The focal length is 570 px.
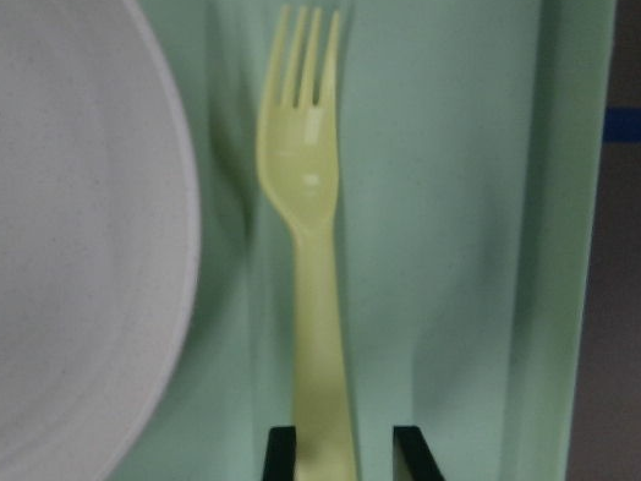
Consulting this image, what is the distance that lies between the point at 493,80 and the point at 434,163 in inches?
1.10

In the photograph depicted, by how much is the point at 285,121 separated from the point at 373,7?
0.039 metres

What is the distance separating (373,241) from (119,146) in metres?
0.074

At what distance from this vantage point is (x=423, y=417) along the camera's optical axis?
0.561ft

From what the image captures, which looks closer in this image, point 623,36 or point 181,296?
point 181,296

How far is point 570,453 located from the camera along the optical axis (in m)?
0.178

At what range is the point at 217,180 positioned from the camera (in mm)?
159

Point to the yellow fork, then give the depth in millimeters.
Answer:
(306,181), 159 millimeters

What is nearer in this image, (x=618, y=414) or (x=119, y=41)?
(x=119, y=41)

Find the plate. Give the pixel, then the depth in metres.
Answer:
(20,269), 0.154 metres

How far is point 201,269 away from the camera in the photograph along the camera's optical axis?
6.34 inches

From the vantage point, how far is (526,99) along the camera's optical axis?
16.4 centimetres

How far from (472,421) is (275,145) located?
0.101 m

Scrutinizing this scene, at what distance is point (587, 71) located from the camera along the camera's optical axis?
164 mm

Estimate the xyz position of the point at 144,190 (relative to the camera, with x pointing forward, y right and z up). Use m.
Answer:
(0.145, -0.045, 0.013)

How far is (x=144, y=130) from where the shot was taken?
140mm

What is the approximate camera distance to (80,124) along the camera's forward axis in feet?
0.490

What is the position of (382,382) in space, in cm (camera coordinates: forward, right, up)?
(16.9, 1.8, -4.2)

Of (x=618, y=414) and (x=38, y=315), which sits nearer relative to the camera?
(x=38, y=315)
